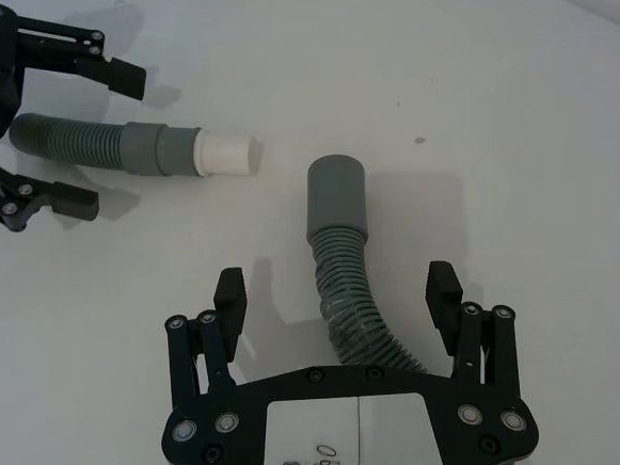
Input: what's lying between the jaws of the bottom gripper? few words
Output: a grey ribbed hose
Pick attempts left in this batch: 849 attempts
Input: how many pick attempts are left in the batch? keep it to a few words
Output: 849 attempts
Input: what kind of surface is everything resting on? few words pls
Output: a plain whitish surface
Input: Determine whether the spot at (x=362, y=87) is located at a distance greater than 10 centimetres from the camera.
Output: yes
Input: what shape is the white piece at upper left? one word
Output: cylinder
